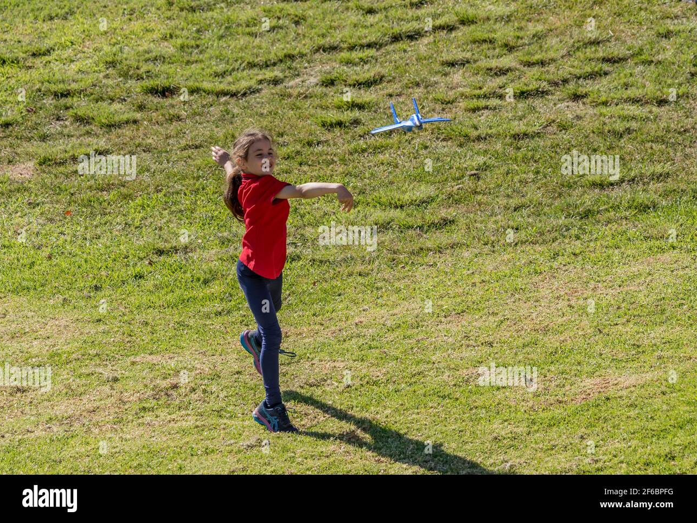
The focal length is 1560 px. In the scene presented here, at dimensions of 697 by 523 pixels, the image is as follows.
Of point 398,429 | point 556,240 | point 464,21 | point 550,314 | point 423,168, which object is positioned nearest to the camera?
point 398,429

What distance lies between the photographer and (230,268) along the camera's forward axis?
17.9m

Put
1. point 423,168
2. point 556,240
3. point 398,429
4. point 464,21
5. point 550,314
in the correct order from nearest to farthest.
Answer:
point 398,429, point 550,314, point 556,240, point 423,168, point 464,21

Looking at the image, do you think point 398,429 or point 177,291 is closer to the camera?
point 398,429

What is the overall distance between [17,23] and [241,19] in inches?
177

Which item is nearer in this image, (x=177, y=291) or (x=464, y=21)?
(x=177, y=291)

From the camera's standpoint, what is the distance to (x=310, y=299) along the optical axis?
656 inches

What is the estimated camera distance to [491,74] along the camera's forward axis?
24751 mm

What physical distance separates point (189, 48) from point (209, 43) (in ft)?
1.27

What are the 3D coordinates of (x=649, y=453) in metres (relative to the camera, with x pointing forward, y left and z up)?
(10.51, -2.03, -1.29)

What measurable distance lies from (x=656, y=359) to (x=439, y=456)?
100 inches

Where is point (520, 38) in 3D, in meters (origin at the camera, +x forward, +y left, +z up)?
(25.89, -2.85, 3.69)

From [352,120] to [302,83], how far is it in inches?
85.8

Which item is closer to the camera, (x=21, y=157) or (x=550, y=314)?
(x=550, y=314)

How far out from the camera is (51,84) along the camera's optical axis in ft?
85.9

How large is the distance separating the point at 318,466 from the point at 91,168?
490 inches

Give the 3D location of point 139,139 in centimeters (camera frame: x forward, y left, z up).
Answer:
(2348, 315, 183)

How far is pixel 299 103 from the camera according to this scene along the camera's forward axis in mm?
24453

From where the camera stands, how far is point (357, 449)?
1140 cm

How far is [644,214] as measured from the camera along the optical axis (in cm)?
1835

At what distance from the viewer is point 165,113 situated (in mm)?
24561

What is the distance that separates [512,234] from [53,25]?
1396cm

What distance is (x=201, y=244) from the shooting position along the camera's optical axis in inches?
750
